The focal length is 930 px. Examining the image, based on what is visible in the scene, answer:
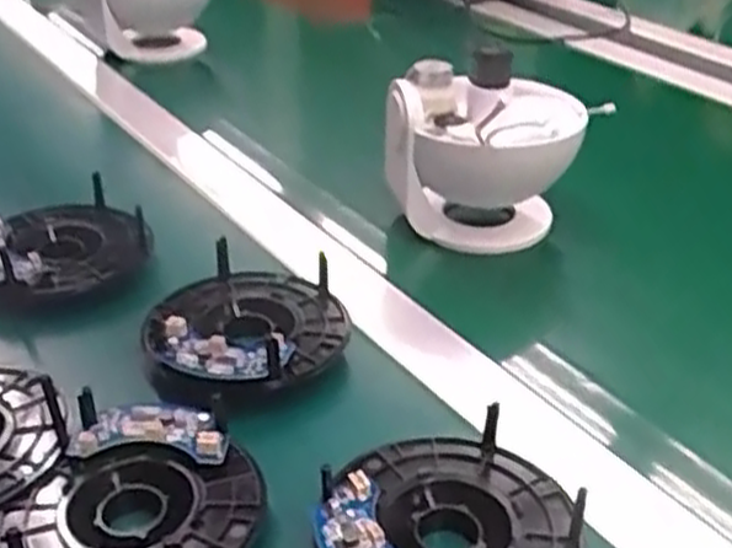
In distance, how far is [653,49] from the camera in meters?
1.03

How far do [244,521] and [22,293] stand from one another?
21.5 centimetres

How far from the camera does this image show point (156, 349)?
1.473 ft

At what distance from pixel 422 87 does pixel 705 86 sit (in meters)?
0.62

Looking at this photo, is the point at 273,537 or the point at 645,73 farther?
the point at 645,73

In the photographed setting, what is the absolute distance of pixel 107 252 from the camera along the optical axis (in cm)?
53.3

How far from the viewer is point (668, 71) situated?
1.05 m

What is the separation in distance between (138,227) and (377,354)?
0.18 meters

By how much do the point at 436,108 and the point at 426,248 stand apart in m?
0.09

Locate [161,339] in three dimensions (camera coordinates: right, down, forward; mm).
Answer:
(-98, 32, 448)

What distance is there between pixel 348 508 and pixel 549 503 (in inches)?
3.21

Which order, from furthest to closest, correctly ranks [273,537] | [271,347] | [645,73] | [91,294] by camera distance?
[645,73] > [91,294] > [271,347] > [273,537]

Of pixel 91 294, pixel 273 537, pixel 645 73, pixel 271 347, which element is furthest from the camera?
pixel 645 73

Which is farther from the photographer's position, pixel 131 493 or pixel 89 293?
pixel 89 293

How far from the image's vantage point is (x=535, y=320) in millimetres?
614

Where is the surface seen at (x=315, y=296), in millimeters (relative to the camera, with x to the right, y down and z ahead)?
(-27, 12, 503)

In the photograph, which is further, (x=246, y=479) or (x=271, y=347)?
(x=271, y=347)

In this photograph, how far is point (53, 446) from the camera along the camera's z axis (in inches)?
15.39

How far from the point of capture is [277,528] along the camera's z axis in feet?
1.22

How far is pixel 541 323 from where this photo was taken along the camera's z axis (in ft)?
2.02

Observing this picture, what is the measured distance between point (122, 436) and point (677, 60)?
2.833 ft

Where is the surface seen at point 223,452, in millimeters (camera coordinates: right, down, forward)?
(-59, 74, 385)

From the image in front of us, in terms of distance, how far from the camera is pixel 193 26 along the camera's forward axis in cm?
100.6
